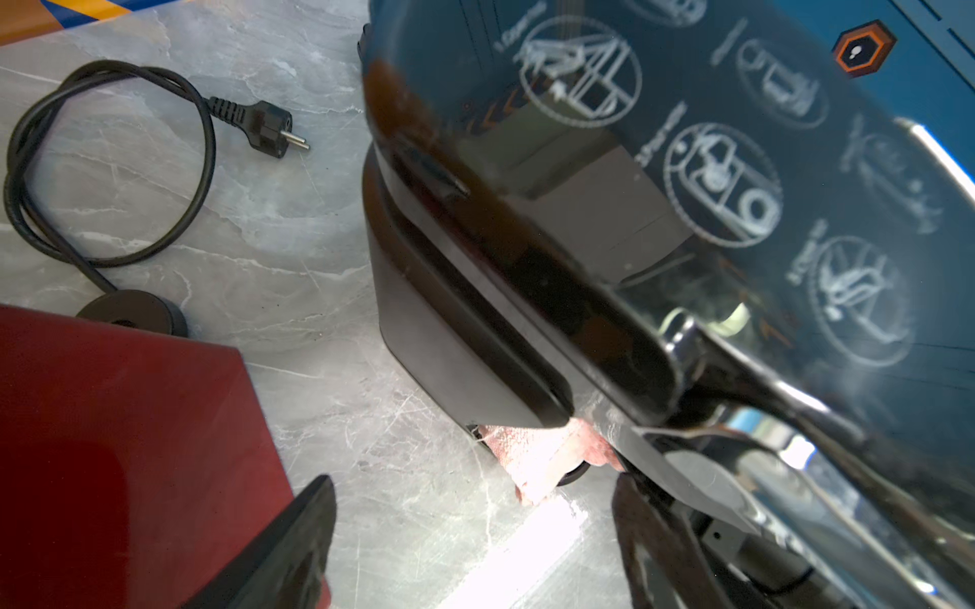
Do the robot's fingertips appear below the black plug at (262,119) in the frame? Yes.
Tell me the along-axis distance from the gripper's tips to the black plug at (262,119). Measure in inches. The black plug at (262,119): 9.5 inches.
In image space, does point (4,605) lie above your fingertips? No.
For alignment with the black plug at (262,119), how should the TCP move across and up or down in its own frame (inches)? Move the gripper 6.7 inches to the left and 3.3 inches up.
